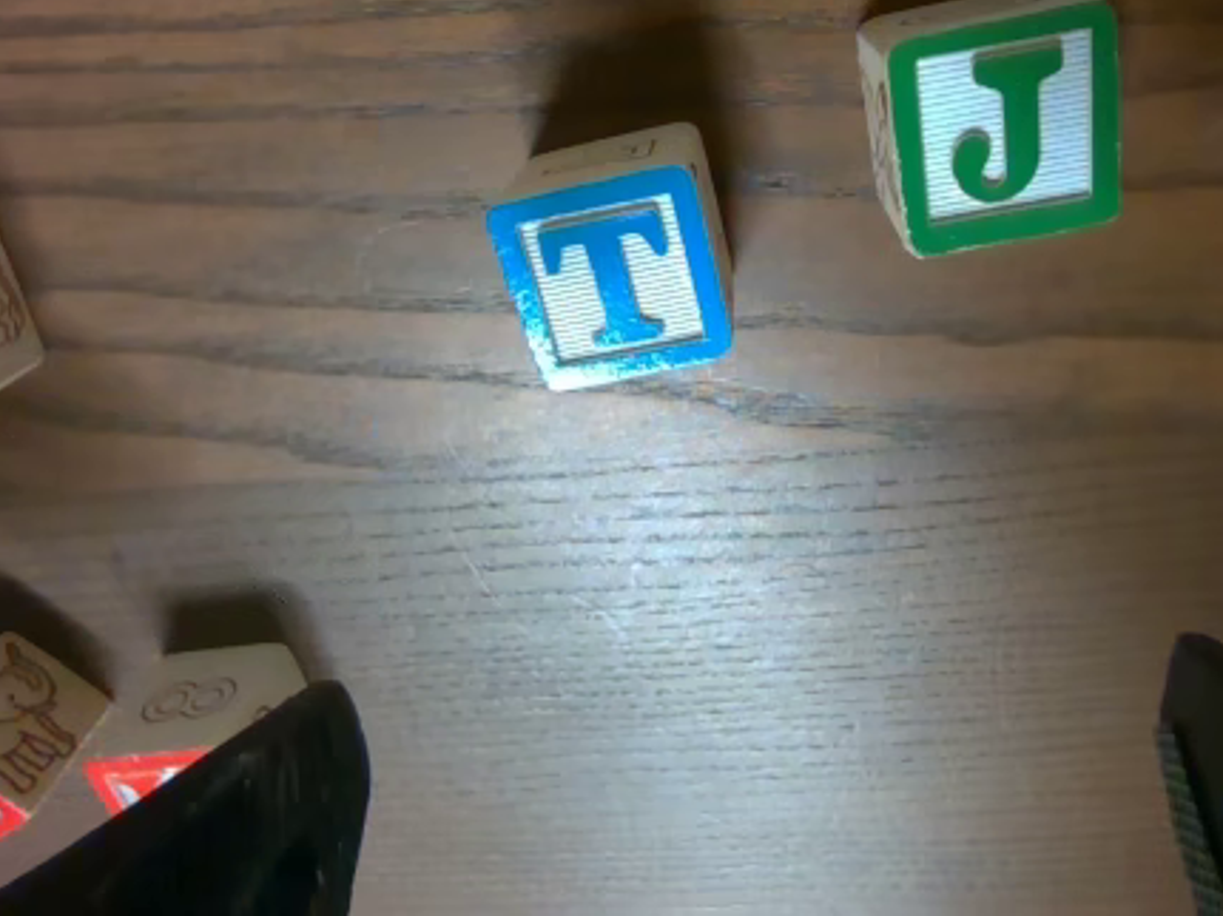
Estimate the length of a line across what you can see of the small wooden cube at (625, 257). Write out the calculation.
Physical span ≈ 3.2 cm
Edge pixels: (506, 284), (723, 236)
Span in the image = sqrt((723 - 506)^2 + (284 - 236)^2) = 222 px
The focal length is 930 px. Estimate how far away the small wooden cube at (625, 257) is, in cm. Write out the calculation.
Distance = focal length * physical span / span in the image = 930 * 3.2 / 222 = 13.4 cm
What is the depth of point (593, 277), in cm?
13.3
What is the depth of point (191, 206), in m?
0.16
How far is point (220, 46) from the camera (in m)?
0.15
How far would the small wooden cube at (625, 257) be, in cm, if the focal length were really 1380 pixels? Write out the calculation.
Distance = focal length * physical span / span in the image = 1380 * 3.2 / 222 = 19.9 cm
